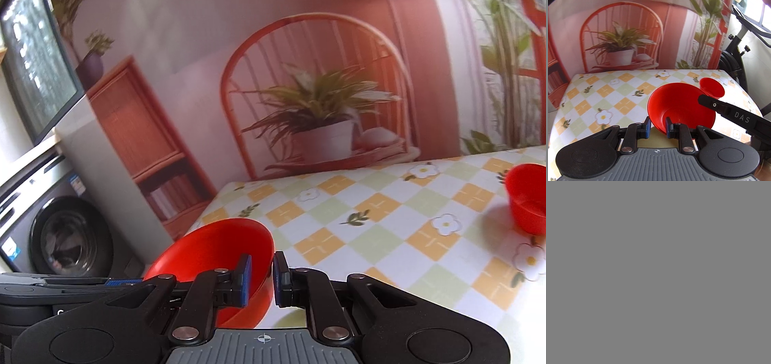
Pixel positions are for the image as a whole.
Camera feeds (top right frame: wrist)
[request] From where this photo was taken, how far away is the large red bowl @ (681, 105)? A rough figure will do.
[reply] 21 centimeters
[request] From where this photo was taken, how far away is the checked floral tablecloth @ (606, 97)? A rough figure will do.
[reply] 35 centimeters
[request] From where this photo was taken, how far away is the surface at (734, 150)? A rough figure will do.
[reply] 5 centimeters
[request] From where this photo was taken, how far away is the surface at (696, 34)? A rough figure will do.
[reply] 52 centimeters
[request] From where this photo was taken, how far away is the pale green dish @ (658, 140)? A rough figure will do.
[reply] 24 centimeters
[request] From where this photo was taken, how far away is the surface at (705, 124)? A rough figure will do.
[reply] 17 centimeters
